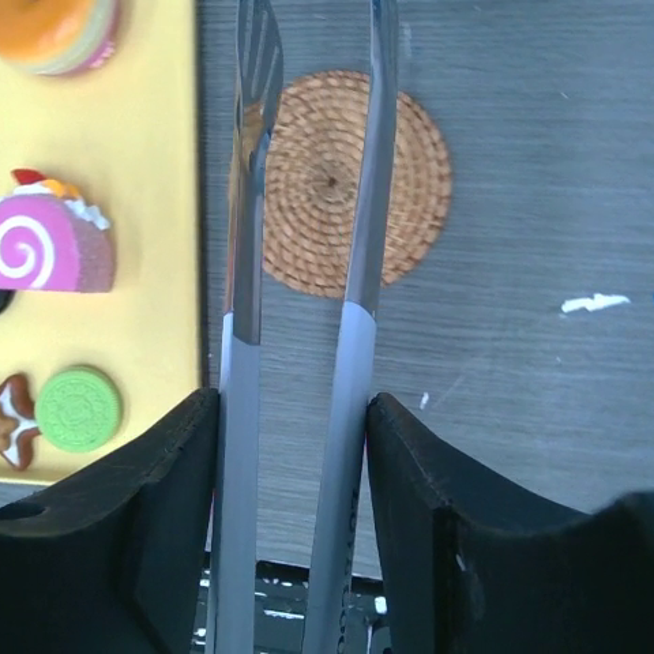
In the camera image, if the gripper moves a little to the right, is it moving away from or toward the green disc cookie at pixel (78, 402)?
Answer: away from
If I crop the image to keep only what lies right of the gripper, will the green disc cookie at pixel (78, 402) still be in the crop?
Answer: no
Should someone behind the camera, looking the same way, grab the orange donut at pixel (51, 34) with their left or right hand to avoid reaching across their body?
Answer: left
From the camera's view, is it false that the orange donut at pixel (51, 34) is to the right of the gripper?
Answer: yes
